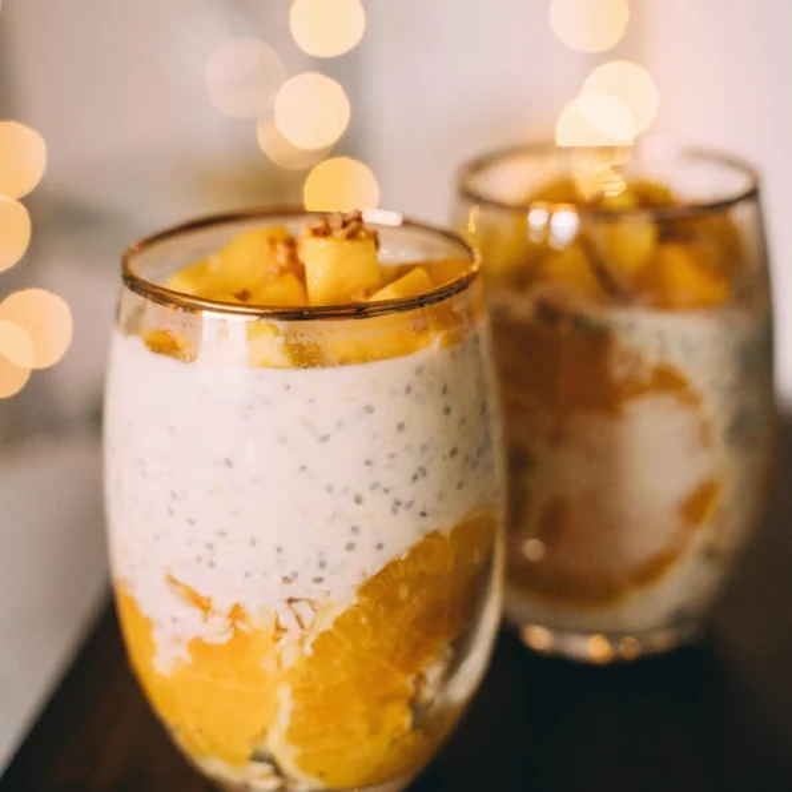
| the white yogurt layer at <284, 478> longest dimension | 7.5 centimeters |
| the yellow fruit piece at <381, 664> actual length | 6.2 centimeters |
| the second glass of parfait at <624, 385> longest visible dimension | 12.1 centimeters |
